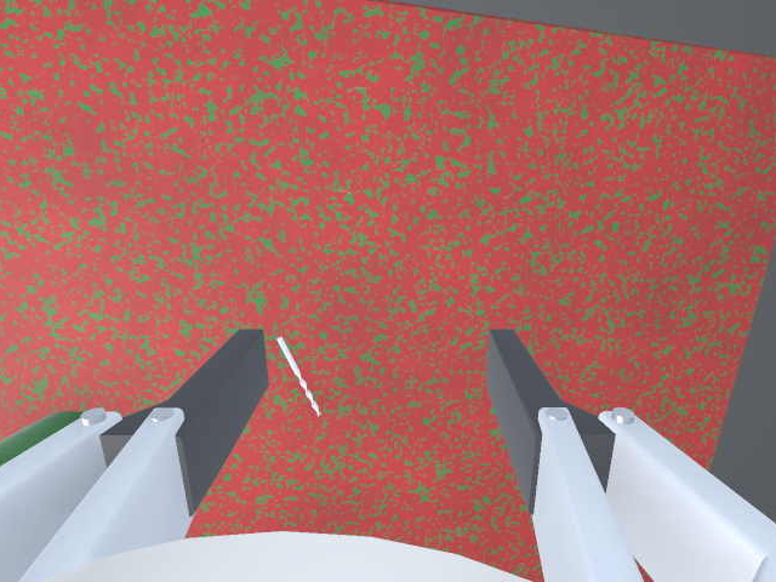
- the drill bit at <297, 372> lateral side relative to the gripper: Left
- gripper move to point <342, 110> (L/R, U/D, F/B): 2.4 cm left, 8.8 cm up and 12.3 cm forward
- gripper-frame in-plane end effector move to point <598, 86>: 12.0 cm right and 10.2 cm up
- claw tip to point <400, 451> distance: 17.1 cm
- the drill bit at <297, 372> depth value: 28.0 cm
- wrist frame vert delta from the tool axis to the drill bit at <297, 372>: 6.3 cm down
